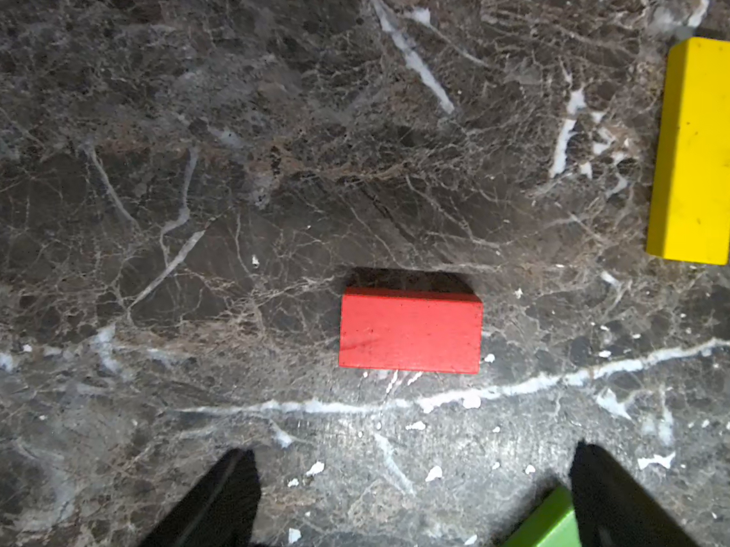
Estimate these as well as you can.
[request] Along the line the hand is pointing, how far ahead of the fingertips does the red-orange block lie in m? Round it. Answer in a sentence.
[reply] That'd be 0.08 meters.
